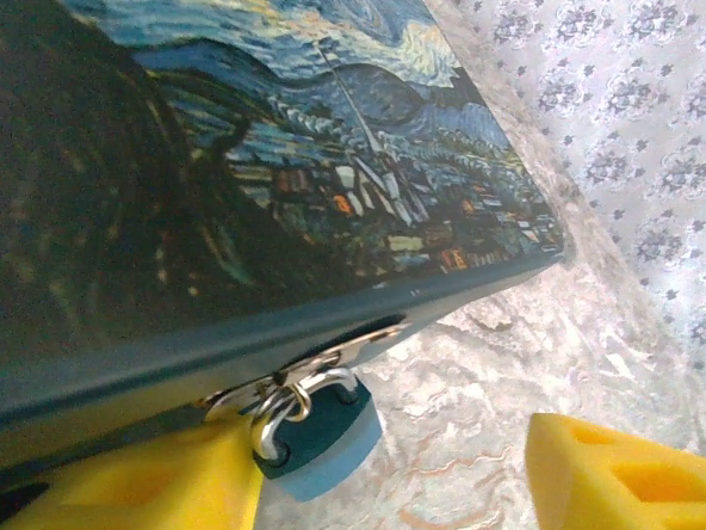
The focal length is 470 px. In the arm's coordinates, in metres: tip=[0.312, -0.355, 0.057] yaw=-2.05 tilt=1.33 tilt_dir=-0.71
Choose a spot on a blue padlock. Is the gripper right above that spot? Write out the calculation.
Blue padlock: at (322, 430)
Spot straight below the gripper: (376, 447)
Offset right in the picture: about -0.016 m
Offset up in the picture: about -0.002 m
Picture right, in the arm's axes = (cos(yaw), sin(yaw)) = (cos(-2.05), sin(-2.05)) = (-0.461, -0.887)
Picture up, in the arm's axes = (-sin(yaw), cos(yaw)) = (0.887, -0.461)
Move = offset right * picture right + offset up * picture up = -0.016 * (-0.461, -0.887) + (-0.002) * (0.887, -0.461) = (0.006, 0.015) m
New position = tip + move = (0.312, -0.355) + (0.006, 0.015) = (0.318, -0.340) m
Length of the move = sqrt(0.006^2 + 0.015^2) = 0.016 m
Lined up (within 0.02 m)? 0.016 < 0.02, so yes
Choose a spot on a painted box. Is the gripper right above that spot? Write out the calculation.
Painted box: at (239, 154)
Spot straight below the gripper: (376, 447)
Offset right in the picture: about -0.054 m
Offset up in the picture: about 0.011 m
Picture right, in the arm's axes = (cos(yaw), sin(yaw)) = (cos(-2.05), sin(-2.05)) = (-0.461, -0.887)
Picture up, in the arm's axes = (-sin(yaw), cos(yaw)) = (0.887, -0.461)
Move = offset right * picture right + offset up * picture up = -0.054 * (-0.461, -0.887) + 0.011 * (0.887, -0.461) = (0.035, 0.043) m
New position = tip + move = (0.312, -0.355) + (0.035, 0.043) = (0.347, -0.312) m
Length of the move = sqrt(0.035^2 + 0.043^2) = 0.055 m
Lined up (within 0.02 m)? 0.055 >= 0.02, so no
